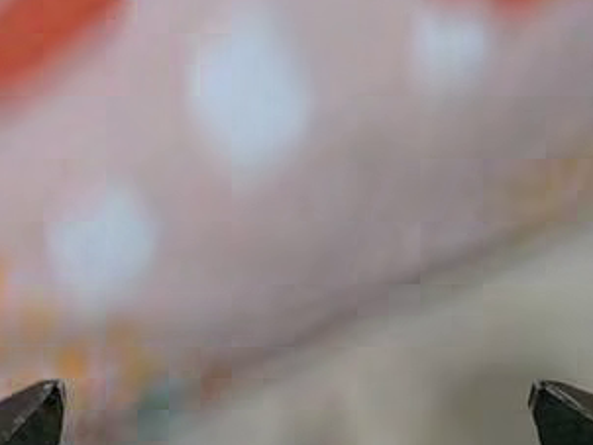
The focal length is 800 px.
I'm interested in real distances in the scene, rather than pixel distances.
The segment joining the spot at <2, 146> and the spot at <6, 295> has a length of 4.5 cm.
The spot at <140, 410> appears at a camera distance of 25.6 cm.
As the crow flies, the spot at <140, 410> to the spot at <393, 136> is 12.0 cm.
The distance from the camera to the spot at <570, 214> comes out to 26.4 cm.
The depth of the spot at <393, 136> is 22.3 cm.
Taking depth into account, the spot at <14, 436> and the spot at <570, 214> are 21.5 cm apart.
